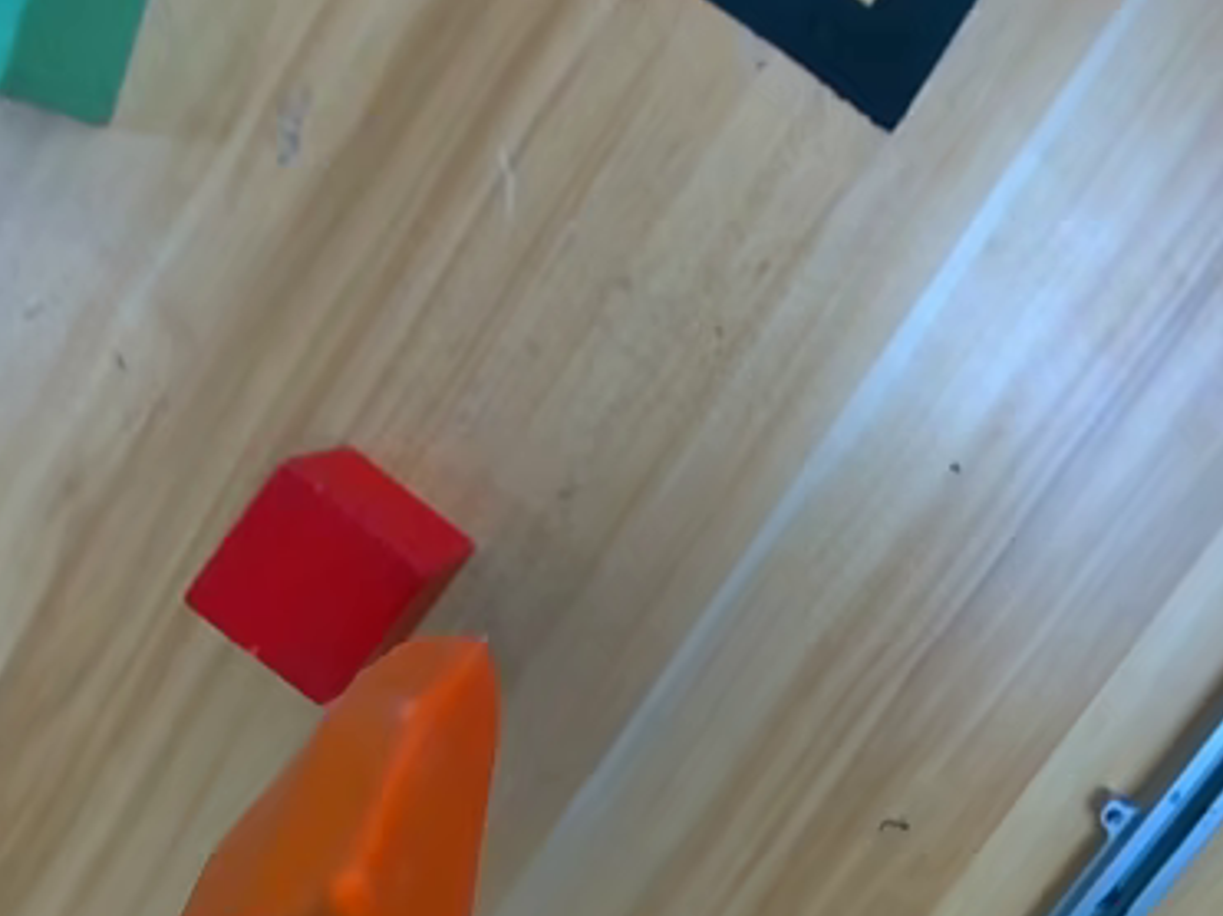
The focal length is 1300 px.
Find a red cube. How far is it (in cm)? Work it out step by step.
Location: (331, 565)
Opposite edges: (261, 661), (395, 482)
Span in the image = sqrt((395 - 261)**2 + (661 - 482)**2) = 224 px
Real span ~ 5.3 cm
Depth = focal length * real span / span in the image = 1300 * 5.3 / 224 = 30.8 cm
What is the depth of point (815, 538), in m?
0.318
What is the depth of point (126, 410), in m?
0.317
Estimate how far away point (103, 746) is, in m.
0.333
